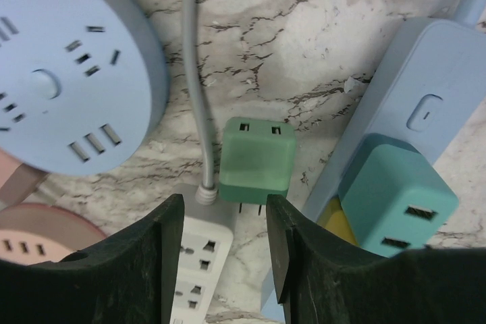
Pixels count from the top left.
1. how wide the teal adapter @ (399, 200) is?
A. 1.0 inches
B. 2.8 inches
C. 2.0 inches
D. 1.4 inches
C
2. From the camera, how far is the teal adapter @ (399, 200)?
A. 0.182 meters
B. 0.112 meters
B
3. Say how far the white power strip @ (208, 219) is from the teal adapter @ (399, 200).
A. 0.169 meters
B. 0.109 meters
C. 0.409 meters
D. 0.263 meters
B
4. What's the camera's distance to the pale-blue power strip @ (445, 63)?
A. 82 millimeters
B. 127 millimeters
B
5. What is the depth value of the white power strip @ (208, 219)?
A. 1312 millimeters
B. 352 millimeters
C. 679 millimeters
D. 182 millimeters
D
